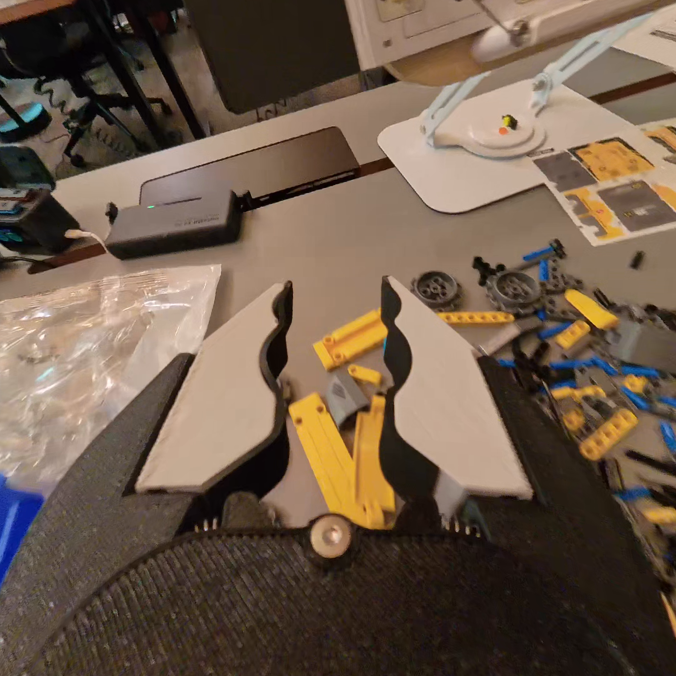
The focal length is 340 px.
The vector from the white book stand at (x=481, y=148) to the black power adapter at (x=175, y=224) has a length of 0.32 m.
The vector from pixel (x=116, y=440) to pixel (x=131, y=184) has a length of 0.46 m.
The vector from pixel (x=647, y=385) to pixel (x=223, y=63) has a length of 0.30 m.
